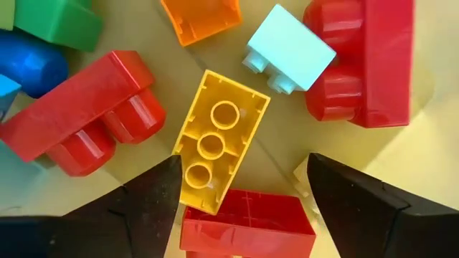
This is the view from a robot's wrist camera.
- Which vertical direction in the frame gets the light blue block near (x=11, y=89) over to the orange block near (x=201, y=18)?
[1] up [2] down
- 1
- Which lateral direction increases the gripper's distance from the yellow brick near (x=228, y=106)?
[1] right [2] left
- 1
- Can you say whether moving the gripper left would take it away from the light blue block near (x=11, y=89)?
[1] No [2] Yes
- 1
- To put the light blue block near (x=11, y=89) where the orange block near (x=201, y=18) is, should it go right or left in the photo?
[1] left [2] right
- 2
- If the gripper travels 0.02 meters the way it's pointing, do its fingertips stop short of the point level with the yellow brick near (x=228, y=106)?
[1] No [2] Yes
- 1
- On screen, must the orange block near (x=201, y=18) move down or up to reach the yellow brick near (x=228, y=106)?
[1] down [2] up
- 1
